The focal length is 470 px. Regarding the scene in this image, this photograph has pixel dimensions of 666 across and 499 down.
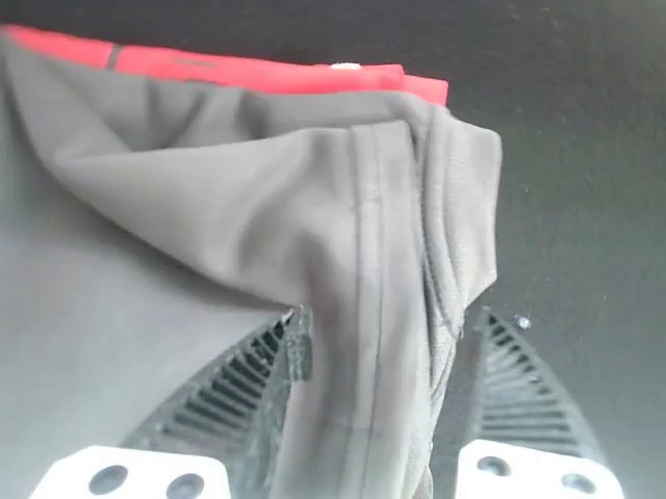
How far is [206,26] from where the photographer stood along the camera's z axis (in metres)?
0.223

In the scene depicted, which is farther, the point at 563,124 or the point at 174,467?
the point at 563,124

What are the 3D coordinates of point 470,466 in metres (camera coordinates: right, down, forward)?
(0.023, 0.036, 0.076)

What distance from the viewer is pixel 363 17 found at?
9.97 inches

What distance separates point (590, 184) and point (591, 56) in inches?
3.35

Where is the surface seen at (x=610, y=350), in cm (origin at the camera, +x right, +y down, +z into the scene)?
(17.0, 6.6, 28.6)

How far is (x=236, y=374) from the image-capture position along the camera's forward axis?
0.099 metres

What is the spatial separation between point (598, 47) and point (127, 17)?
28.4 cm

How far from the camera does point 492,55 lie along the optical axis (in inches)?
11.06

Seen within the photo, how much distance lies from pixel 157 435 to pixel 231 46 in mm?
193

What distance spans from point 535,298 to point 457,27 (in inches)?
6.41

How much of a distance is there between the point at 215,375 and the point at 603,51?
0.330 m

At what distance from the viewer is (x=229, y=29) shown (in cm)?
22.7

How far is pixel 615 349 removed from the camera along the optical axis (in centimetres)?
28.7

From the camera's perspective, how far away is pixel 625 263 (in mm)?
298

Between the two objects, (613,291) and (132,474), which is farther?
(613,291)

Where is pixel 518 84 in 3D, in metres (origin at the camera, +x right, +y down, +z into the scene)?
(0.114, -0.094, 0.285)

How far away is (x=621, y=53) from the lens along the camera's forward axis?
0.315m

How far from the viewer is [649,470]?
28.5 cm

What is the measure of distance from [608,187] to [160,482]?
31.2 cm

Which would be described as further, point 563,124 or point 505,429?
point 563,124
